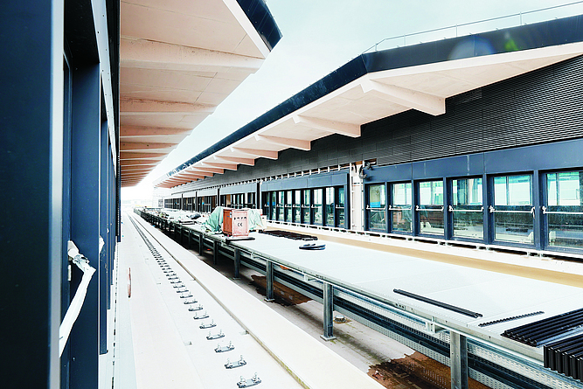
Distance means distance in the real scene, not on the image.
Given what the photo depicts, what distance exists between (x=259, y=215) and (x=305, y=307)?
3.40 metres

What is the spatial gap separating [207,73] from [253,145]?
1001 centimetres

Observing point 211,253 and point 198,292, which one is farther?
point 211,253

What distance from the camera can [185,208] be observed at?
1591 inches

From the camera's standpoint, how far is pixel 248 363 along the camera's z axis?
1258 mm

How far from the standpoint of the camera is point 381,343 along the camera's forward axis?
4.00 m

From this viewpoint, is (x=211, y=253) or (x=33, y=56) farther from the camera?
(x=211, y=253)

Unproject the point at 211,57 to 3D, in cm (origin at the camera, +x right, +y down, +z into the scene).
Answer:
(-92, -158, 375)

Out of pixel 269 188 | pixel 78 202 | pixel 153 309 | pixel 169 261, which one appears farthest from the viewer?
pixel 269 188

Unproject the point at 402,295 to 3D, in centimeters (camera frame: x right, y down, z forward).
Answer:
(85, 78, 249)

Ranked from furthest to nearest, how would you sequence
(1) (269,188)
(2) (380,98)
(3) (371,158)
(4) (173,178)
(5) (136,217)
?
(4) (173,178) → (5) (136,217) → (1) (269,188) → (3) (371,158) → (2) (380,98)

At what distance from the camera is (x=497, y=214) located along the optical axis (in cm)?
666

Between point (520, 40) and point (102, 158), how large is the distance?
6570mm

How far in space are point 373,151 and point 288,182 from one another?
18.0 feet

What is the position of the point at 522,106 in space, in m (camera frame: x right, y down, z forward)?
(4.51, -1.72, 6.36)

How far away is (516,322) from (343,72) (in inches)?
252

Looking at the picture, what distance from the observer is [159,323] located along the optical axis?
1.79m

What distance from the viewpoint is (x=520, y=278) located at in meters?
3.14

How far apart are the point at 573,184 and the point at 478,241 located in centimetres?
199

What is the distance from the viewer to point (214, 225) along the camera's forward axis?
779 centimetres

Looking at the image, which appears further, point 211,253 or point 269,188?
point 269,188

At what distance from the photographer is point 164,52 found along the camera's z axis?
3.65 meters

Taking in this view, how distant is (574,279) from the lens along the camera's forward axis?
4.16 m
